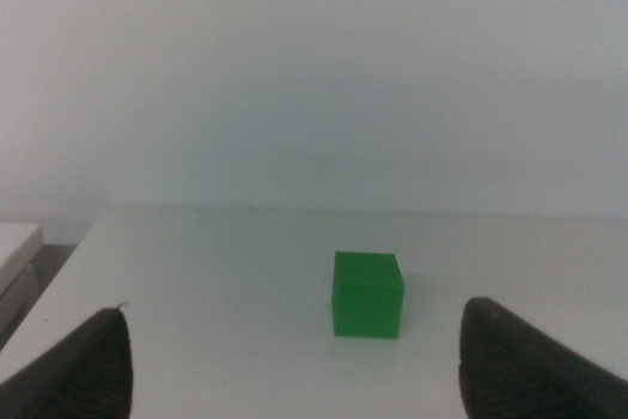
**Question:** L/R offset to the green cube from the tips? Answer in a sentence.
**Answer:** Relative to the jaws, the side-to-side position of the green cube is 6.6 centimeters to the right.

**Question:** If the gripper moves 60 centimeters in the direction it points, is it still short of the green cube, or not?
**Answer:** no

